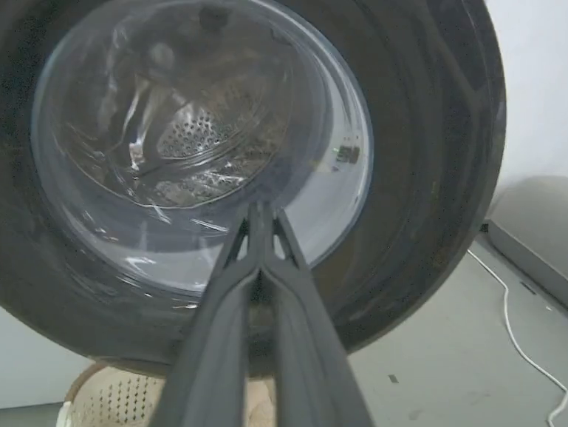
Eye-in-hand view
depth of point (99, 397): 49.5 cm
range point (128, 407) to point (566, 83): 162.0 cm
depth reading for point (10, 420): 52.2 cm
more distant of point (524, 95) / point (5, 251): Point (524, 95)
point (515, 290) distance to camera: 128.4 cm
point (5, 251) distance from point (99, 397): 27.6 cm
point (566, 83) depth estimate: 126.4 cm
